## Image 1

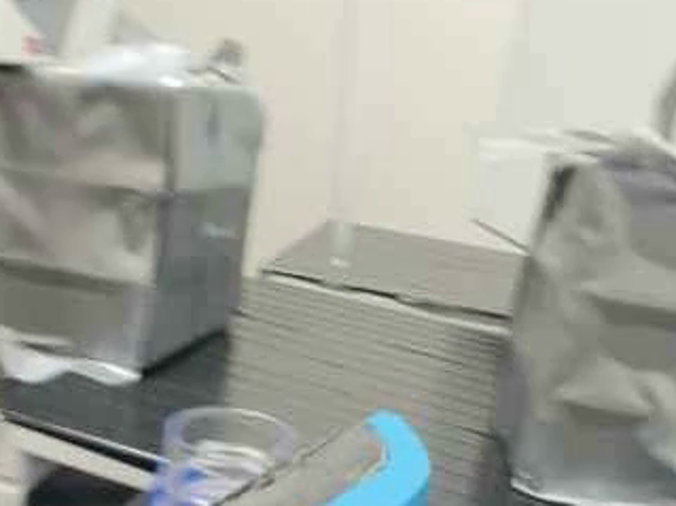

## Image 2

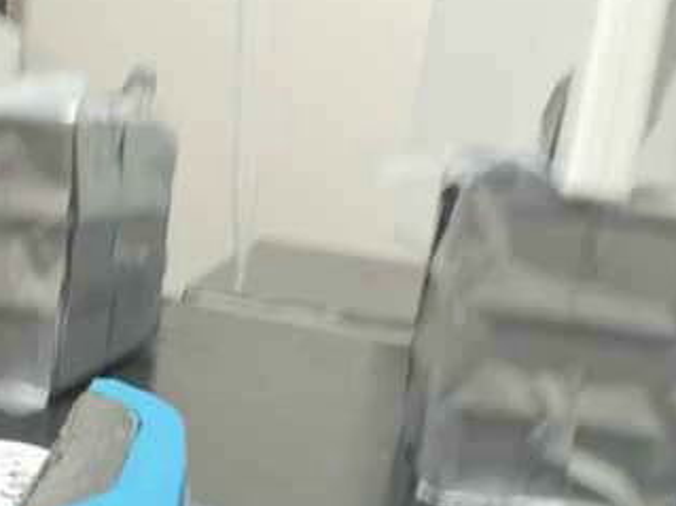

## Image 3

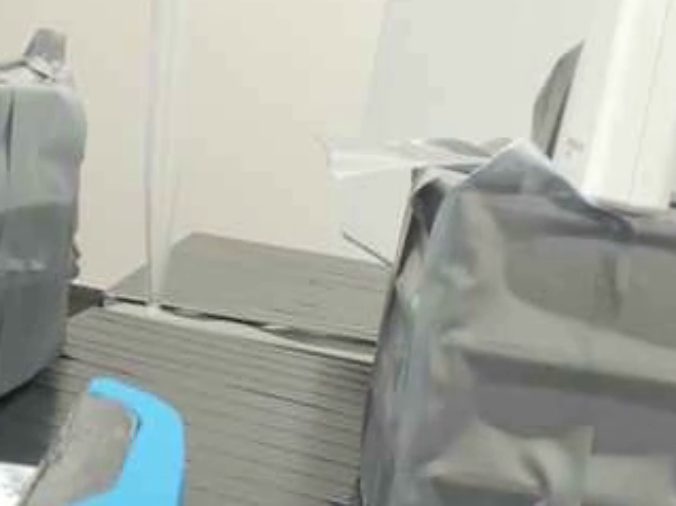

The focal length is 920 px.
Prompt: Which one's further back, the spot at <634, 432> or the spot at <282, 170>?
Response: That's the spot at <282, 170>.

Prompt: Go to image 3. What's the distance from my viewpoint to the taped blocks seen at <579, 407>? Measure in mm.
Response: The camera is 239 millimeters from the taped blocks seen at <579, 407>.

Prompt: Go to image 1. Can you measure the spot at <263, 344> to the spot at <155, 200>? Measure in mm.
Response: Estimated: 106 millimeters.

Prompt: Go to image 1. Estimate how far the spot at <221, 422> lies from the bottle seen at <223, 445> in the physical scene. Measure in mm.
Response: 7 millimeters

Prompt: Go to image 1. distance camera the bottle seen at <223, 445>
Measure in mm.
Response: Around 246 millimeters.

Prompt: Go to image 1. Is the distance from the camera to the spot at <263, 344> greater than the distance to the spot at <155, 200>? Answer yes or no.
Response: yes

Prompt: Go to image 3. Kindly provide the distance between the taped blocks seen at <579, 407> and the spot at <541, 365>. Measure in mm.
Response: About 15 millimeters, straight-line.

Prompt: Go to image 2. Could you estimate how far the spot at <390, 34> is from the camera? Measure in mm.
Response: Roughly 1095 millimeters from the viewpoint.

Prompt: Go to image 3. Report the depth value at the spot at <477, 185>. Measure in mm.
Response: That's 227 millimeters.

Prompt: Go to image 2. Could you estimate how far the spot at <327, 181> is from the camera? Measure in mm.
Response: Somewhere near 1137 millimeters.

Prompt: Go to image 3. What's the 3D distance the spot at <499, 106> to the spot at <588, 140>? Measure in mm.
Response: It's about 158 millimeters.

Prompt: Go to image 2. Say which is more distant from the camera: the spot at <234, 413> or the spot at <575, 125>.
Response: The spot at <234, 413> is farther.

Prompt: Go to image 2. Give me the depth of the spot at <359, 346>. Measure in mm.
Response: Its depth is about 500 millimeters.

